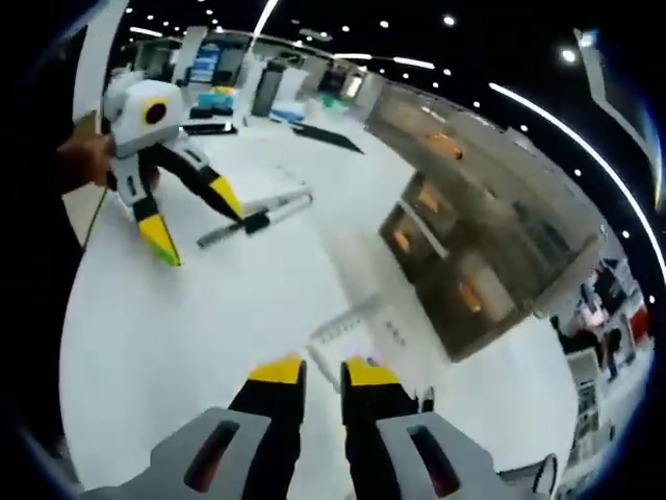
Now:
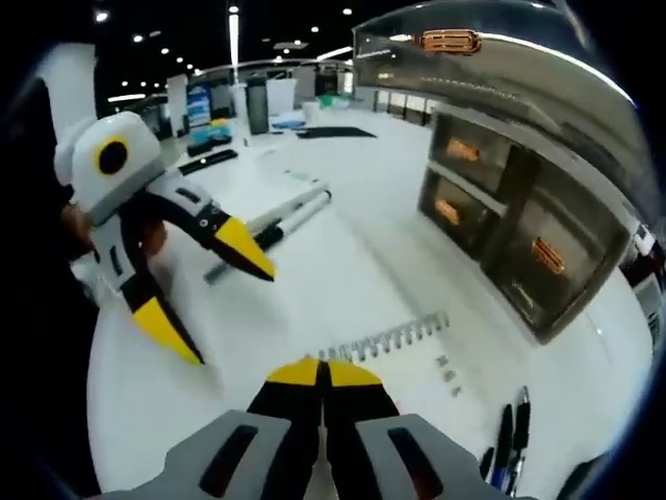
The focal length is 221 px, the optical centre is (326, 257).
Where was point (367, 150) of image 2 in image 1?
[352, 166]
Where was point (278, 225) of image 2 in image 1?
[264, 214]
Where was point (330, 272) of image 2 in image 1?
[301, 263]
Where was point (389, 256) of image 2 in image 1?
[347, 263]
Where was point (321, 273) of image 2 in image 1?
[294, 262]
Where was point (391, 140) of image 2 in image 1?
[375, 162]
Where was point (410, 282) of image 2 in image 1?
[358, 287]
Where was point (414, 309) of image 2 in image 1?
[358, 307]
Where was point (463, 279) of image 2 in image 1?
[399, 296]
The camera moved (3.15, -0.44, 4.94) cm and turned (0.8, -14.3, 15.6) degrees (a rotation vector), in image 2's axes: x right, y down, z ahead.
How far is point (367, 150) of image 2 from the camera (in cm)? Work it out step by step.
Same point in image 1: (352, 166)
Lens distortion: too large to triangulate
Estimated depth: about 48.9 cm
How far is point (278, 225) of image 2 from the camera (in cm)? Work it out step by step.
Same point in image 1: (264, 214)
Lens distortion: small
Without the rotation = (264, 214) rotated by (-0.8, 14.3, -15.6) degrees = (312, 229)
Disparity in x = 312 - 278 = 34 px
Pixels from centre = 312 - 326 = -14 px
Depth = (focal length * move right - pixels from centre * move ahead) / disparity = (221 * 3.15 - (-14) * 4.94) / 34 = (696.15 - (-69.16)) / 34 = 765.31 / 34 = 22.5 cm
